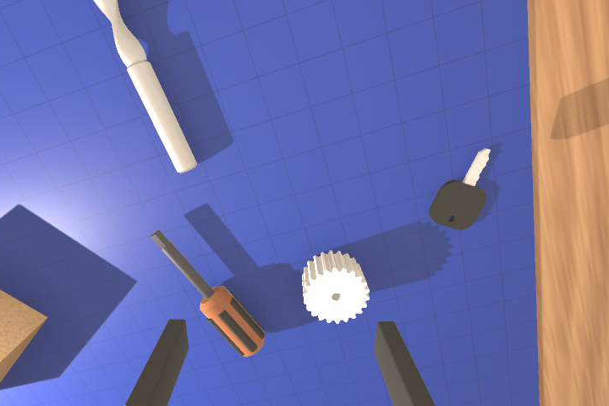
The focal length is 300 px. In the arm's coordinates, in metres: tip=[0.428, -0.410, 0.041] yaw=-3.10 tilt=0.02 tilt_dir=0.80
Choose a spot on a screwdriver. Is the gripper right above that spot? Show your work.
Screwdriver: pixel (218, 305)
Where the gripper would land: (283, 255)
Error right in the image: about -0.040 m
Error up in the image: about -0.024 m
Image right, in the arm's axes = (cos(yaw), sin(yaw)) = (cos(-3.10), sin(-3.10)) = (-0.999, -0.042)
Image up, in the arm's axes = (-sin(yaw), cos(yaw)) = (0.042, -0.999)
Move = error right * image right + error up * image up = -0.040 * (-0.999, -0.042) + (-0.024) * (0.042, -0.999) = (0.039, 0.026) m
Target = tip + move = (0.428, -0.410) + (0.039, 0.026) = (0.467, -0.384) m
Length of the move = sqrt(0.039^2 + 0.026^2) = 0.047 m
Lined up (within 0.02 m)? 0.047 >= 0.02, so no
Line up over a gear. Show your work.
Gear: pixel (333, 280)
Where the gripper would land: (283, 255)
Error right in the image: about 0.029 m
Error up in the image: about -0.003 m
Image right, in the arm's axes = (cos(yaw), sin(yaw)) = (cos(-3.10), sin(-3.10)) = (-0.999, -0.042)
Image up, in the arm's axes = (-sin(yaw), cos(yaw)) = (0.042, -0.999)
Move = error right * image right + error up * image up = 0.029 * (-0.999, -0.042) + (-0.003) * (0.042, -0.999) = (-0.029, 0.002) m
Target = tip + move = (0.428, -0.410) + (-0.029, 0.002) = (0.399, -0.408) m
Length of the move = sqrt((-0.029)^2 + 0.002^2) = 0.029 m
Lined up to begin with (within 0.02 m)? 0.029 >= 0.02, so no
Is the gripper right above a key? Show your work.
Key: pixel (461, 198)
Where the gripper would land: (283, 255)
Error right in the image: about 0.103 m
Error up in the image: about 0.042 m
Image right, in the arm's axes = (cos(yaw), sin(yaw)) = (cos(-3.10), sin(-3.10)) = (-0.999, -0.042)
Image up, in the arm's axes = (-sin(yaw), cos(yaw)) = (0.042, -0.999)
Move = error right * image right + error up * image up = 0.103 * (-0.999, -0.042) + 0.042 * (0.042, -0.999) = (-0.101, -0.046) m
Target = tip + move = (0.428, -0.410) + (-0.101, -0.046) = (0.327, -0.456) m
Length of the move = sqrt((-0.101)^2 + (-0.046)^2) = 0.111 m
Lined up (within 0.02 m)? 0.111 >= 0.02, so no
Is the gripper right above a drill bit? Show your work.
Drill bit: pixel (149, 89)
Where the gripper would land: (283, 255)
Error right in the image: about -0.068 m
Error up in the image: about 0.100 m
Image right, in the arm's axes = (cos(yaw), sin(yaw)) = (cos(-3.10), sin(-3.10)) = (-0.999, -0.042)
Image up, in the arm's axes = (-sin(yaw), cos(yaw)) = (0.042, -0.999)
Move = error right * image right + error up * image up = -0.068 * (-0.999, -0.042) + 0.100 * (0.042, -0.999) = (0.072, -0.097) m
Target = tip + move = (0.428, -0.410) + (0.072, -0.097) = (0.500, -0.507) m
Length of the move = sqrt(0.072^2 + (-0.097)^2) = 0.121 m
Lined up (within 0.02 m)? 0.121 >= 0.02, so no
